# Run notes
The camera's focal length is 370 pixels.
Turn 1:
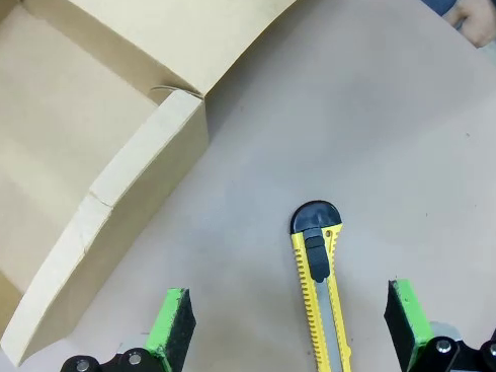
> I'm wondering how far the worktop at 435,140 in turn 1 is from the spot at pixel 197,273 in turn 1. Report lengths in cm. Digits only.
21.8
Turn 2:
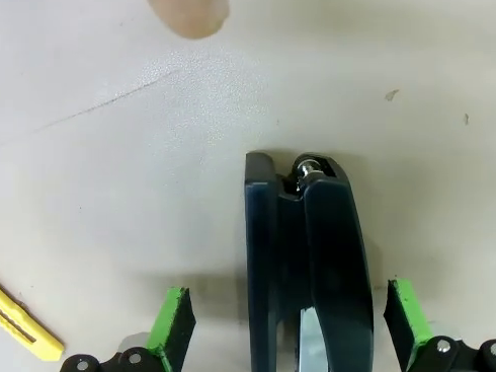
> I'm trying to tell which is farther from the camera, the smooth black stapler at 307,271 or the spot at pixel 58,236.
spot at pixel 58,236
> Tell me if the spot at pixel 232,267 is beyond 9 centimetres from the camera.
Yes
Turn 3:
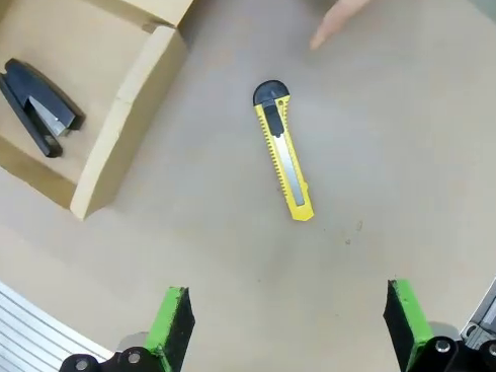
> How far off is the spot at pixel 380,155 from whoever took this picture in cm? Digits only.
37.5
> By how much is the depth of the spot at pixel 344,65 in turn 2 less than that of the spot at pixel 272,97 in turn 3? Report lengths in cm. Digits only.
23.3
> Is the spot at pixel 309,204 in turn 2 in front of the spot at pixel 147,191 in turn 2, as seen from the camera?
Yes
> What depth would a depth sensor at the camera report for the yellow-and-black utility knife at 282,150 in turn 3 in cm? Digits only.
36.6
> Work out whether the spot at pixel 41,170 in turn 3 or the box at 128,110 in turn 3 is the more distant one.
spot at pixel 41,170 in turn 3
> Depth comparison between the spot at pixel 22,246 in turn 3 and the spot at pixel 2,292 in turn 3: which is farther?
spot at pixel 2,292 in turn 3
